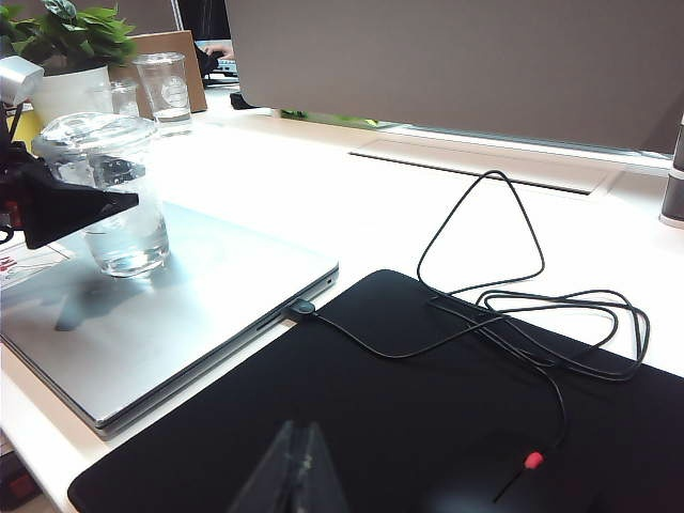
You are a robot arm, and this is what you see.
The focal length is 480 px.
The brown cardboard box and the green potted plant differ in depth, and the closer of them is the green potted plant.
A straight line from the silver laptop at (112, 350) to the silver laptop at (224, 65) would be 144 cm long.
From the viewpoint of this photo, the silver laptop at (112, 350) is 35 cm away.
